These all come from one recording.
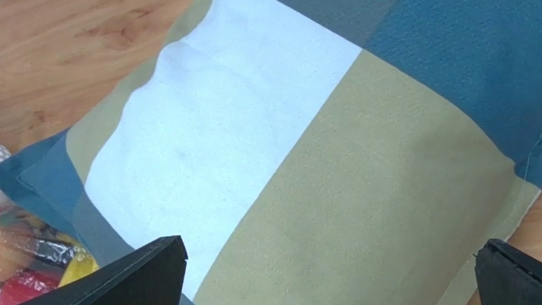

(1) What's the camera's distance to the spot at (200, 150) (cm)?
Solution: 33.4 centimeters
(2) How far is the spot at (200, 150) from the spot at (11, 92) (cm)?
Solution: 52.9 centimeters
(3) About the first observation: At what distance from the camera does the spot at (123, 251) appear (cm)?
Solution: 36.5 centimeters
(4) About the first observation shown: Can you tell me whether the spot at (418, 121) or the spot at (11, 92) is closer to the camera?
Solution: The spot at (418, 121)
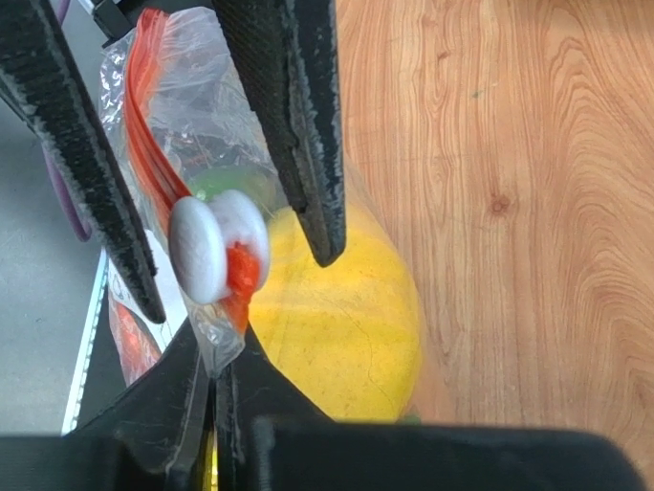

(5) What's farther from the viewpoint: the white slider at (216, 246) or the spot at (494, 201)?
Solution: The spot at (494, 201)
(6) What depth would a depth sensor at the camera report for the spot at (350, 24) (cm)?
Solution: 50.7 centimeters
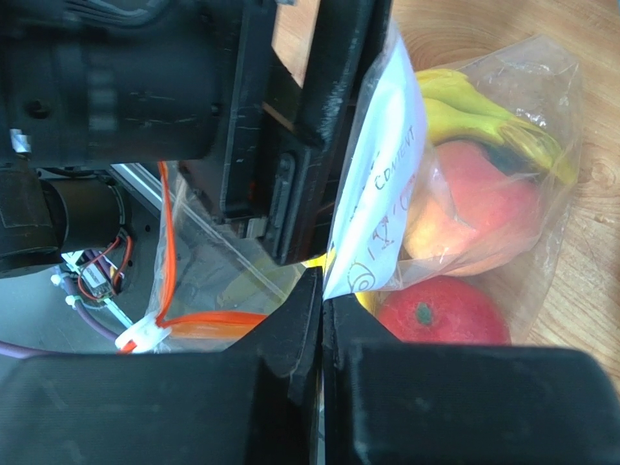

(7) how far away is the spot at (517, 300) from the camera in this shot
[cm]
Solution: 26.0 centimeters
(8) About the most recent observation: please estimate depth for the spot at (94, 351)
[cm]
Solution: 42.8 centimeters
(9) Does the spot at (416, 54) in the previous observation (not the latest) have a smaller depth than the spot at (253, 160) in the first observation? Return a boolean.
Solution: False
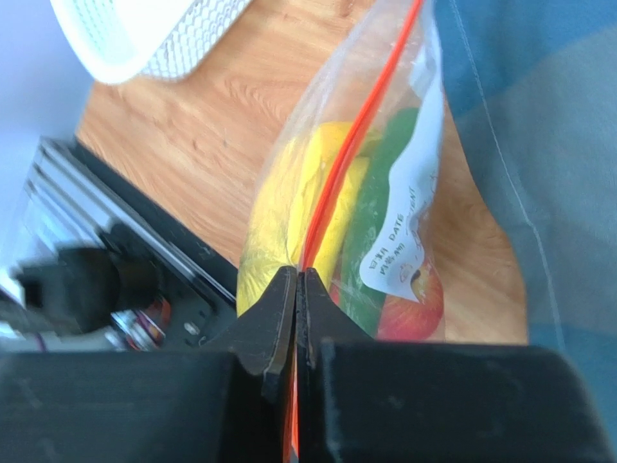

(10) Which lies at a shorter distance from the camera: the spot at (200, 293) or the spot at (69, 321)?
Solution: The spot at (69, 321)
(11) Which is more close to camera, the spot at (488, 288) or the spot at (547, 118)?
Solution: The spot at (547, 118)
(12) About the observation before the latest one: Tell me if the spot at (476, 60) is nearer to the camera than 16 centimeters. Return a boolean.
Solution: False
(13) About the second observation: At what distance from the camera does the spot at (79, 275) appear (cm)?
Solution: 45.2 centimeters
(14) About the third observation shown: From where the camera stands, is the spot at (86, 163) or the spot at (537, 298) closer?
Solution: The spot at (86, 163)
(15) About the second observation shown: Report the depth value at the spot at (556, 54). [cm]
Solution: 44.3 centimeters
